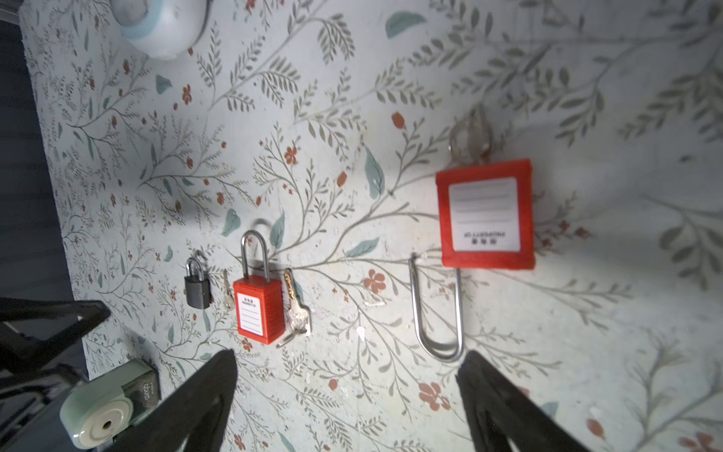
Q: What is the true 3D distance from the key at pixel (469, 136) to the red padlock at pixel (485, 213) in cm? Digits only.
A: 4.2
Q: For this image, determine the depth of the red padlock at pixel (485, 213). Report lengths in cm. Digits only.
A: 11.4
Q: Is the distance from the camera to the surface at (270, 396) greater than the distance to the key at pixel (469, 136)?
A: Yes.
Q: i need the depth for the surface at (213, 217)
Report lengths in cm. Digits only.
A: 25.2
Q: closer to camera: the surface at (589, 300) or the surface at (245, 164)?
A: surface at (589, 300)
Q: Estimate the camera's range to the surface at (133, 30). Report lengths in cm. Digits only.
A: 21.0
